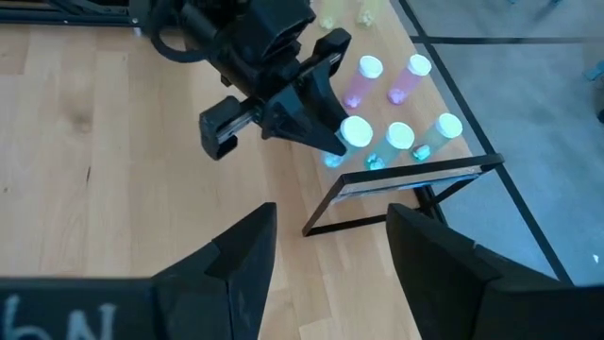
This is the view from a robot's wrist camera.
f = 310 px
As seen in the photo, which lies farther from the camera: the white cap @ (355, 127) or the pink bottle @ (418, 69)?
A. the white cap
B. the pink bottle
B.
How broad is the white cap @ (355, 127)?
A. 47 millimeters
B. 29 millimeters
B.
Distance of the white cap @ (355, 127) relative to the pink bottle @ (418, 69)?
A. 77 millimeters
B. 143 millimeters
B.
